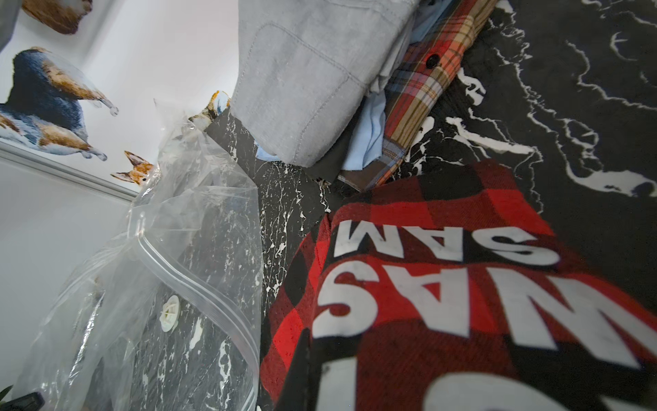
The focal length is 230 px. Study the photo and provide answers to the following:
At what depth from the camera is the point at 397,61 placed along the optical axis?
7.01 inches

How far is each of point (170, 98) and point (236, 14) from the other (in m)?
0.268

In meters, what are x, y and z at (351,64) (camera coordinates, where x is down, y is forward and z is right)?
(-0.098, 0.168, 0.024)

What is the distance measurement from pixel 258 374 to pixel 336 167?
0.699ft

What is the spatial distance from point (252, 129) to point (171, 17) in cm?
44.5

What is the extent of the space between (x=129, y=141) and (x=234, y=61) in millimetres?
409

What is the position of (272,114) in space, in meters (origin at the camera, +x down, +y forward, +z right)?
(-0.075, 0.196, -0.040)

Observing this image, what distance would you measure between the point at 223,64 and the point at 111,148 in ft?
1.468

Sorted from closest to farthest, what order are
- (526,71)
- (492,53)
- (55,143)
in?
(526,71)
(492,53)
(55,143)

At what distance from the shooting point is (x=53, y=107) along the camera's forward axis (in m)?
0.563

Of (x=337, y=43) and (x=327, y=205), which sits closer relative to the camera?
(x=337, y=43)

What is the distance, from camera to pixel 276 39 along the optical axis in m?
0.186

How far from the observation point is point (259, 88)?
0.652ft

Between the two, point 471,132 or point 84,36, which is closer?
point 471,132

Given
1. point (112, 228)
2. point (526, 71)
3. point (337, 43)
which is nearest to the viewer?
point (337, 43)

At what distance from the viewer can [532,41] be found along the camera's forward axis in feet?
0.644

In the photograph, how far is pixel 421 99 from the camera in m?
0.225

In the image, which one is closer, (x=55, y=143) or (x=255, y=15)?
(x=255, y=15)

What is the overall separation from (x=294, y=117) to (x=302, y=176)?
5.39 inches

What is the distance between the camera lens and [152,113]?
0.613 metres

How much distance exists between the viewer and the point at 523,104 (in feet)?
0.608

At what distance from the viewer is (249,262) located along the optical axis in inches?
12.88

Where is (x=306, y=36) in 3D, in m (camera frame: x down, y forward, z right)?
(-0.122, 0.174, -0.009)
